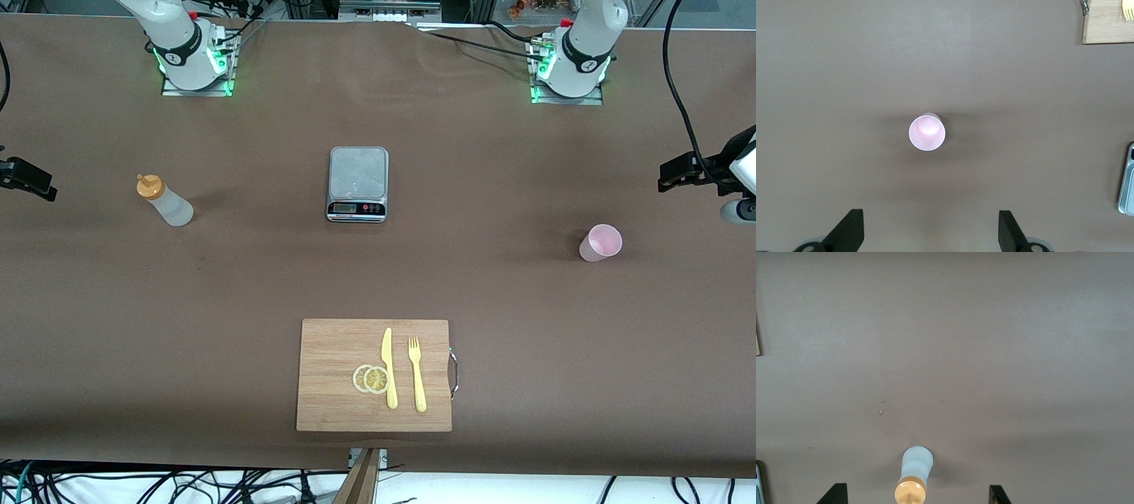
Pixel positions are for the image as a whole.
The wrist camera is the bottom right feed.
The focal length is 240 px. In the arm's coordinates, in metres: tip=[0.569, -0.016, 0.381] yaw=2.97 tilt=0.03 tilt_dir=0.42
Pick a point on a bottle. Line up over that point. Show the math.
Bottle: pixel (917, 466)
Going straight down, the gripper lands at: (933, 405)
Gap right in the picture ≈ -0.031 m
Gap up in the picture ≈ -0.106 m
Picture right, in the arm's axes = (cos(yaw), sin(yaw)) = (cos(2.97), sin(2.97)) = (-0.985, 0.171)
Picture up, in the arm's axes = (-sin(yaw), cos(yaw)) = (-0.171, -0.985)
Move = gap right × picture right + gap up × picture up = -0.031 × (-0.985, 0.171) + (-0.106) × (-0.171, -0.985) = (0.049, 0.099) m
Target = tip + move = (0.569, -0.016) + (0.049, 0.099) = (0.618, 0.083) m
Length of the move = √(0.049² + 0.099²) = 0.110 m
Lined up to begin with (within 0.02 m)? 0.110 ≥ 0.02, so no
